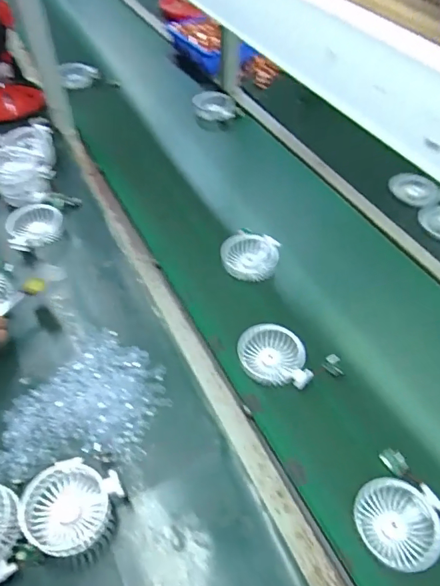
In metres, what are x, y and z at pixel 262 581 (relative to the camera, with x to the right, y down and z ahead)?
(0.046, 0.313, 0.496)

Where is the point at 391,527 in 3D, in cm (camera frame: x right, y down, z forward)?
(19.6, 26.9, 52.3)

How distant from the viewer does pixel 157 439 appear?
596mm

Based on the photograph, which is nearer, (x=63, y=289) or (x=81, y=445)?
(x=81, y=445)

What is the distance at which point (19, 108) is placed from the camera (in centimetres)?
118.1

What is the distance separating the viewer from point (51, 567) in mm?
510

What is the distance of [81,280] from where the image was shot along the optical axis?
0.800m

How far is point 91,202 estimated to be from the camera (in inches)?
35.81

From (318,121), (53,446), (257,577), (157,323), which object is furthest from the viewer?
(318,121)

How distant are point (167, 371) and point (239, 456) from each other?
0.158 m

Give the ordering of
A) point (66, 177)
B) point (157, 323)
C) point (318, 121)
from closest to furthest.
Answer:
point (157, 323) < point (66, 177) < point (318, 121)

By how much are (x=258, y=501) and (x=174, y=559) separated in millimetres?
114

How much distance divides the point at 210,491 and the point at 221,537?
0.052 metres

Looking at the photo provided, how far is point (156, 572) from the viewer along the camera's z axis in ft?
1.669

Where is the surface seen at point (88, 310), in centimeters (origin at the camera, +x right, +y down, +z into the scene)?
(-21.8, 2.9, 75.4)

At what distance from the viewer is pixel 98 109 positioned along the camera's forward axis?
1.317m

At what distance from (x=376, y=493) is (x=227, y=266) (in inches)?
16.48

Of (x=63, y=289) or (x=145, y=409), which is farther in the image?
(x=63, y=289)

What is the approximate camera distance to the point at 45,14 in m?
1.987

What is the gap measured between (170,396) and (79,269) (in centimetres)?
31.9

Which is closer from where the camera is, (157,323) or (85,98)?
(157,323)

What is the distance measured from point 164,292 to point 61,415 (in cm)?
26.2

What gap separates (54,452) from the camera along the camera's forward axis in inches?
23.24
